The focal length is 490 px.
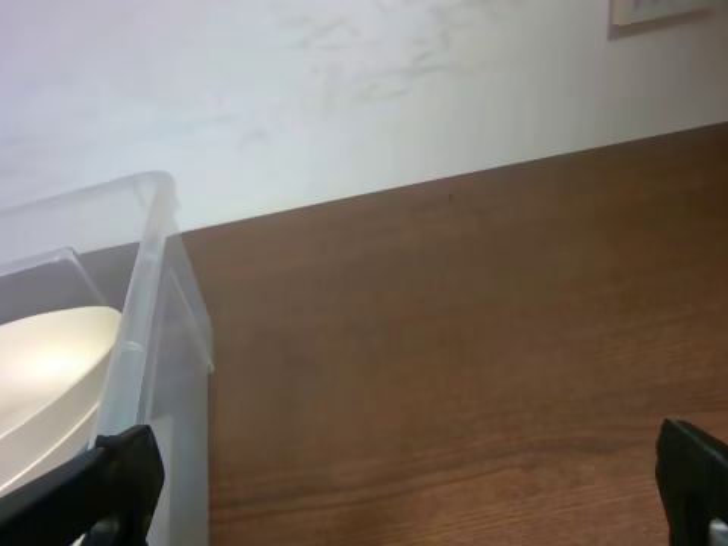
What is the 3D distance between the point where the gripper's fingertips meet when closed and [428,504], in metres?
0.192

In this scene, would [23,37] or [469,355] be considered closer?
[469,355]

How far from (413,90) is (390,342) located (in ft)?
1.054

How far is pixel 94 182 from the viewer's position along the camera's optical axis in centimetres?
60.2

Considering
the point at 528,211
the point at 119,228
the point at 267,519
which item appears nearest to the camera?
the point at 267,519

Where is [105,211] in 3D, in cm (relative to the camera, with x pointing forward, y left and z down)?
(39.4, 20.0, -4.8)

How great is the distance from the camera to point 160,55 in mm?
532

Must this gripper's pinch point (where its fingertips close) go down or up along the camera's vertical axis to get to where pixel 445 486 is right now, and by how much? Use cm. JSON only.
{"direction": "down", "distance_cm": 8.3}

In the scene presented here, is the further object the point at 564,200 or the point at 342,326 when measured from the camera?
the point at 564,200

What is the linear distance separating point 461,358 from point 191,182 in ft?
1.367

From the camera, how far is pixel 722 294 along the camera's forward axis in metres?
0.344

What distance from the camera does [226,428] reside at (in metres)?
0.340

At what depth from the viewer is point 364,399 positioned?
1.099ft

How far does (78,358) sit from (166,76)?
0.326 metres

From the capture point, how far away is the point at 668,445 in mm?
87

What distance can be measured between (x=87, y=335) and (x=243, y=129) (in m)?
0.306

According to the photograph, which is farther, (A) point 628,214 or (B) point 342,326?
(A) point 628,214

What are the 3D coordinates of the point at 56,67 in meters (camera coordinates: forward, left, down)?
(0.534, 0.321, -0.216)

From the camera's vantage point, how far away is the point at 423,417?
31.0cm

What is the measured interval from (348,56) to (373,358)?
347mm

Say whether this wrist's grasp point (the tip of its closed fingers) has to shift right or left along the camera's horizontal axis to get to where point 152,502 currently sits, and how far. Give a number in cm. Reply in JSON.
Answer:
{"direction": "left", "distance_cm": 4.6}

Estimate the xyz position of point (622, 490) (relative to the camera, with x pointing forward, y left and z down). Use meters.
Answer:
(0.243, -0.133, 0.112)

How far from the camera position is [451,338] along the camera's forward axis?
367mm

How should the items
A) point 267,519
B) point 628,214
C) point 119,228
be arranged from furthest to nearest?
point 628,214 → point 119,228 → point 267,519

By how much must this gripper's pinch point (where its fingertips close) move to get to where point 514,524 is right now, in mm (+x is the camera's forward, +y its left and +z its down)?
(147, -70, 92)

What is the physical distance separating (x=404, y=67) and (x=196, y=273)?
0.321 m

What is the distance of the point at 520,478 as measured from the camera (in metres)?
0.261
